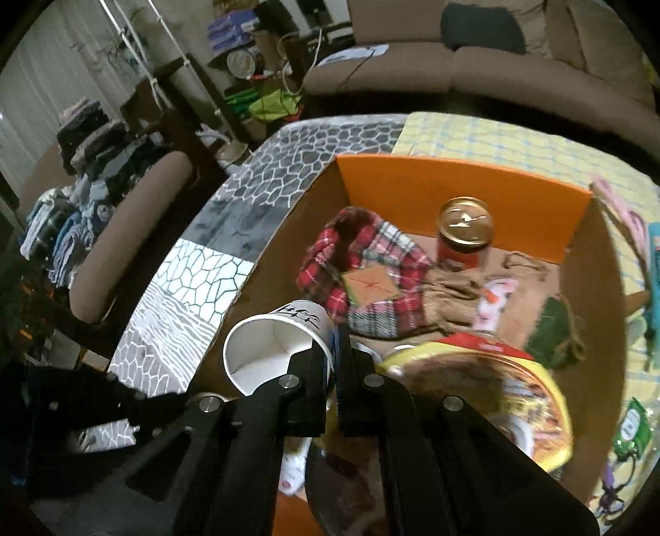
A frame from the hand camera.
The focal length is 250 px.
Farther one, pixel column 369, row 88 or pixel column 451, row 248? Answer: pixel column 369, row 88
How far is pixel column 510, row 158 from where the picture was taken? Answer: 26.9 centimeters
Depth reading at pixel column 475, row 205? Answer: 17.6 centimeters
